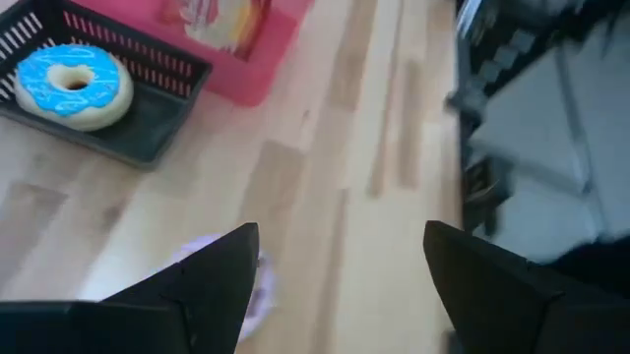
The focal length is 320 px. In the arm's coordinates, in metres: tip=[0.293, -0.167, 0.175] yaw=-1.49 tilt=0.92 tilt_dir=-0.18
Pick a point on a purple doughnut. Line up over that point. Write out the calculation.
Purple doughnut: at (264, 291)
Where the gripper would land: (265, 306)
Error right in the picture: about -0.001 m
Error up in the picture: about 0.011 m
Picture right, in the arm's axes = (cos(yaw), sin(yaw)) = (cos(-1.49), sin(-1.49)) = (0.081, -0.997)
Picture up, in the arm's axes = (-sin(yaw), cos(yaw)) = (0.997, 0.081)
Move = error right * picture right + error up * picture up = -0.001 * (0.081, -0.997) + 0.011 * (0.997, 0.081) = (0.011, 0.002) m
Target = tip + move = (0.293, -0.167) + (0.011, 0.002) = (0.304, -0.165) m
Length of the move = sqrt(0.011^2 + 0.002^2) = 0.011 m
Already lined up (within 0.02 m)? 0.011 < 0.02, so yes
